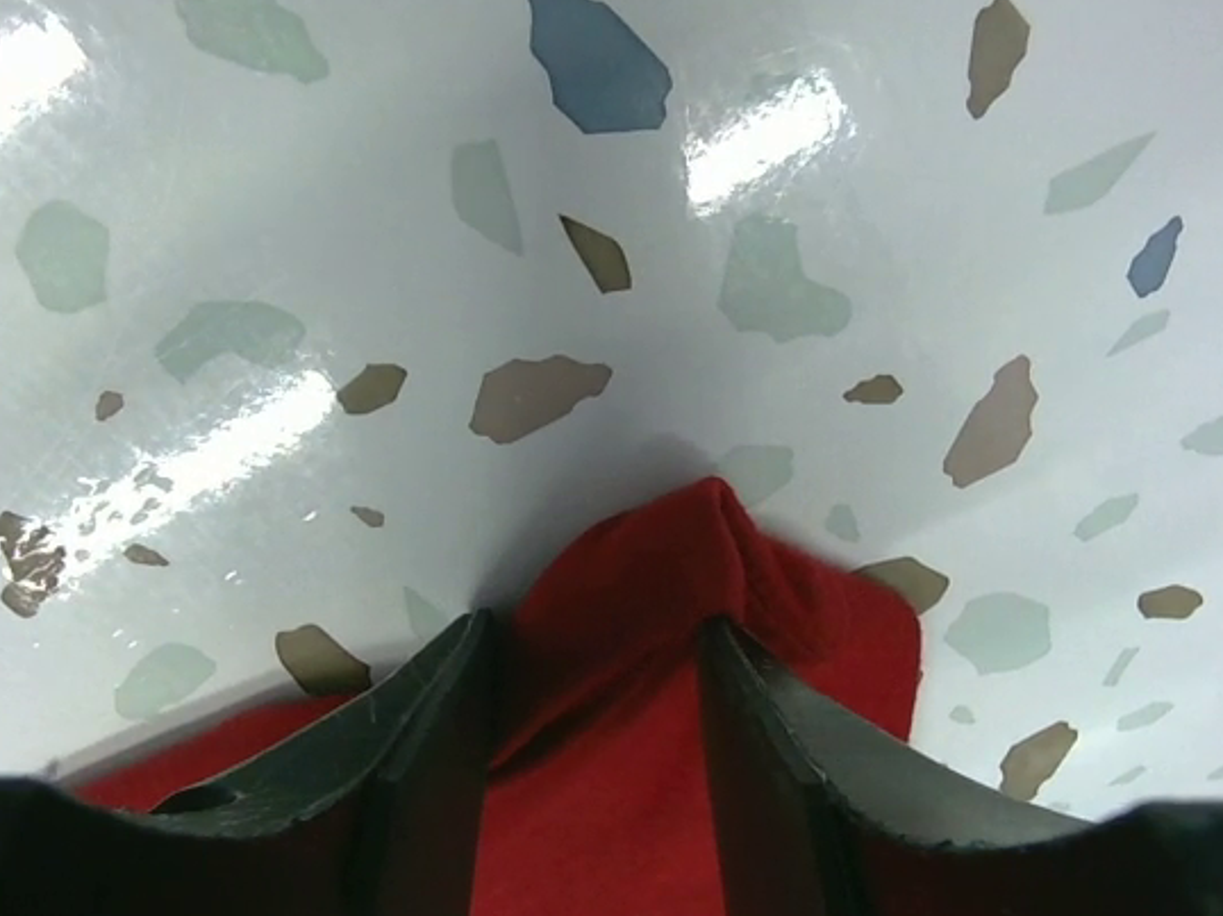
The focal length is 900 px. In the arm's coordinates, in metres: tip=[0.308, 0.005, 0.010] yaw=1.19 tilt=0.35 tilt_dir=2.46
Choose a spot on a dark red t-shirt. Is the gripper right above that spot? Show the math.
Dark red t-shirt: pixel (644, 573)
Where the gripper would land: (594, 635)
Gap right in the picture ≈ 0.008 m
Gap up in the picture ≈ 0.013 m
Picture right, in the arm's axes = (cos(yaw), sin(yaw)) = (cos(1.19), sin(1.19)) = (0.372, 0.928)
Picture up, in the arm's axes = (-sin(yaw), cos(yaw)) = (-0.928, 0.372)
Move = gap right × picture right + gap up × picture up = 0.008 × (0.372, 0.928) + 0.013 × (-0.928, 0.372) = (-0.009, 0.012) m
Goal = tip + move = (0.308, 0.005) + (-0.009, 0.012) = (0.299, 0.017) m
Distance to move = √((-0.009)² + 0.012²) = 0.015 m
Lined up (within 0.02 m)? 0.015 < 0.02, so yes
